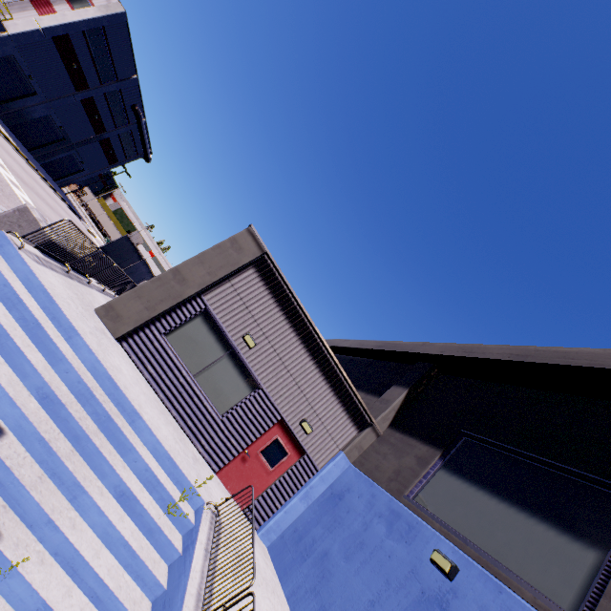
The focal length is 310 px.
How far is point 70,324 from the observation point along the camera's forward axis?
229 inches

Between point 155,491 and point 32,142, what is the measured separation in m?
49.7

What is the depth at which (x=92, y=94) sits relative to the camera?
1387 inches

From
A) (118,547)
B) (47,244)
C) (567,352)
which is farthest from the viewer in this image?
(567,352)

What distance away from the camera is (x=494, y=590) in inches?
213

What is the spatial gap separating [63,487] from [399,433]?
9.14 m

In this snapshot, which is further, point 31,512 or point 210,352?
point 210,352

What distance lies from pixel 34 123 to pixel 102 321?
4285 centimetres

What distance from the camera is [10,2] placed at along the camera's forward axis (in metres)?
25.7

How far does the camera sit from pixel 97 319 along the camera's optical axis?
793 cm

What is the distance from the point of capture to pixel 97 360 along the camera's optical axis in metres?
5.93

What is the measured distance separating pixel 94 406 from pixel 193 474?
2774 millimetres

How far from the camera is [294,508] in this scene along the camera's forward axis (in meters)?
9.57

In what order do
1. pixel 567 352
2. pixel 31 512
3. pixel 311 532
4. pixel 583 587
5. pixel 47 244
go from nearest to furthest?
pixel 31 512 → pixel 583 587 → pixel 47 244 → pixel 567 352 → pixel 311 532

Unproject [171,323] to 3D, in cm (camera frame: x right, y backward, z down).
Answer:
(-392, -894, 52)

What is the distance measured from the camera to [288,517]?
373 inches

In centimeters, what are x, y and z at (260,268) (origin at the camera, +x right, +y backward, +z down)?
(-149, -1004, -121)

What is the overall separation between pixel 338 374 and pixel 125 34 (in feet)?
136

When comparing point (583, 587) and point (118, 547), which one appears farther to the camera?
point (583, 587)

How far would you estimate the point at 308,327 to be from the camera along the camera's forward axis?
34.4ft

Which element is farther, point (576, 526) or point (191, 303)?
point (191, 303)

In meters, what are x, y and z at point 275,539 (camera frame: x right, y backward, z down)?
(-0.91, -9.25, 7.10)

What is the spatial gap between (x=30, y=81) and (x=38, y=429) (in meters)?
42.3
